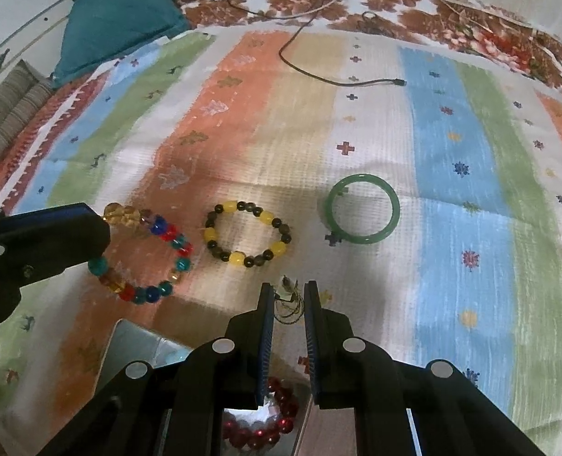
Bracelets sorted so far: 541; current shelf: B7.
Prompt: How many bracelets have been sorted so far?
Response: So far, 541 bracelets have been sorted.

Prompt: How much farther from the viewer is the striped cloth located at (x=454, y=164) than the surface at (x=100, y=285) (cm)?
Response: The extra depth of the striped cloth located at (x=454, y=164) over the surface at (x=100, y=285) is 4.4 cm.

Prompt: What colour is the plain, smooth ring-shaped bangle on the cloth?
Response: The plain bangle is green.

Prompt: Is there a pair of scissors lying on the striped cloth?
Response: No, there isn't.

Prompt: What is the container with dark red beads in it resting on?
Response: The container is resting on the striped cloth.

